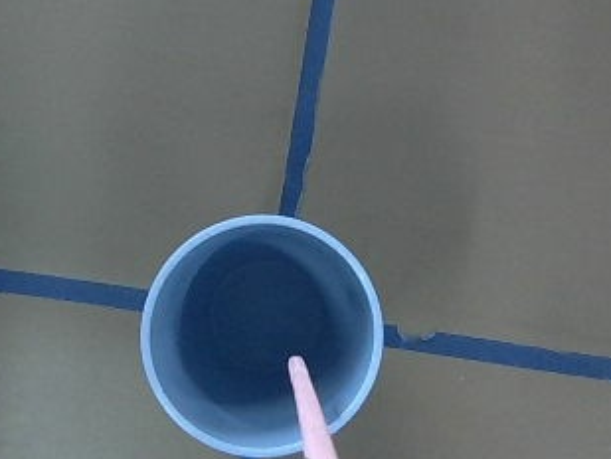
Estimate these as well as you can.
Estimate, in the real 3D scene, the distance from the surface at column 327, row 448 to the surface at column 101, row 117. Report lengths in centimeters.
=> 26.1 cm
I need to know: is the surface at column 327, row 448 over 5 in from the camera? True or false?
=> true
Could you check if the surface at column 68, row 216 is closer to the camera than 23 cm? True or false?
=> false
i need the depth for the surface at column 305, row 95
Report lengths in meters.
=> The depth is 0.407 m.
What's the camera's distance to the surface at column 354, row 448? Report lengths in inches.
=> The depth is 15.9 in.
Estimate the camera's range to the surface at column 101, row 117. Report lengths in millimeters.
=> Somewhere near 405 mm.
